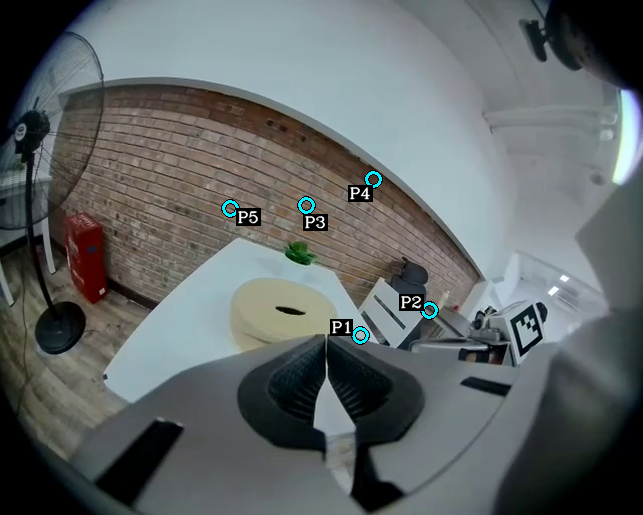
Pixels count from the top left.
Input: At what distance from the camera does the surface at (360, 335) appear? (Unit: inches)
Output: roughly 18.4 in
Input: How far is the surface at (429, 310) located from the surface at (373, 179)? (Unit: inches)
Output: roughly 49.8 in
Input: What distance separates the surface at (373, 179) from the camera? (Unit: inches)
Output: roughly 33.8 in
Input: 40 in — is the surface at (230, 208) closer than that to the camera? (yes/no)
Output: yes
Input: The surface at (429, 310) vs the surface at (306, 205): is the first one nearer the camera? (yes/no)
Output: no
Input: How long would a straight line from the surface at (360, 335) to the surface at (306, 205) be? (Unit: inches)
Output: roughly 27.3 in
